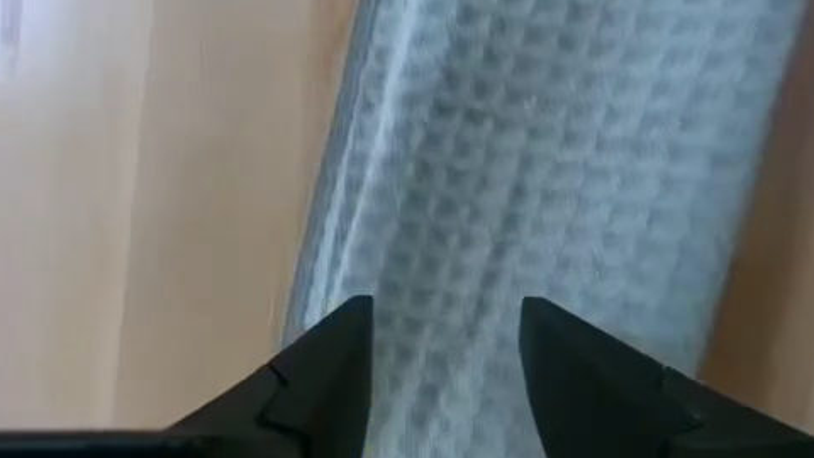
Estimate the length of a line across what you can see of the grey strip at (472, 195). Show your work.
True size ≈ 9.6 cm
Edge pixels: (326, 160), (730, 257)
Apparent size = √((730 - 326)² + (257 - 160)²) = 415 px
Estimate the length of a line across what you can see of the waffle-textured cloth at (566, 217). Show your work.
True size ≈ 9.6 cm
Edge pixels: (325, 160), (729, 256)
Apparent size = √((729 - 325)² + (256 - 160)²) = 415 px
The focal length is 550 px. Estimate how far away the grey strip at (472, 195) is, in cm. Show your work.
Depth = focal length · true size / apparent size = 550 · 9.6 / 415 = 12.7 cm
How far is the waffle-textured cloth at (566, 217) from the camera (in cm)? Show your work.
Depth = focal length · true size / apparent size = 550 · 9.6 / 415 = 12.7 cm
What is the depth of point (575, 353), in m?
0.08
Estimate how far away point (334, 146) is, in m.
0.14
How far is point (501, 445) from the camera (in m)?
0.13
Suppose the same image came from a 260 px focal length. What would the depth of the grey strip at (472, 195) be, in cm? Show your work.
Depth = focal length · true size / apparent size = 260 · 9.6 / 415 = 6.0 cm
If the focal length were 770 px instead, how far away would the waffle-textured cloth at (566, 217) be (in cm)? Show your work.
Depth = focal length · true size / apparent size = 770 · 9.6 / 415 = 17.8 cm
